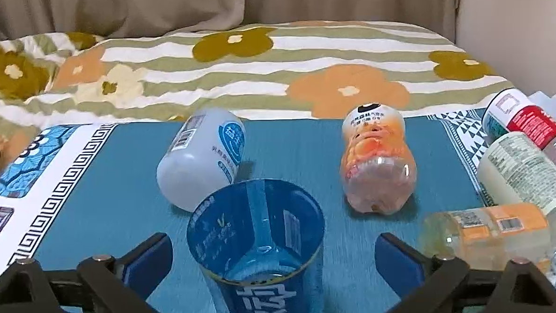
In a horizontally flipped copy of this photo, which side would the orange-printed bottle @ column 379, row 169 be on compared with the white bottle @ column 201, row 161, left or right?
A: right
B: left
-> B
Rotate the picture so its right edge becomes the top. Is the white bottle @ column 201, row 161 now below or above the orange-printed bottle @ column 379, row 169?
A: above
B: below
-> B
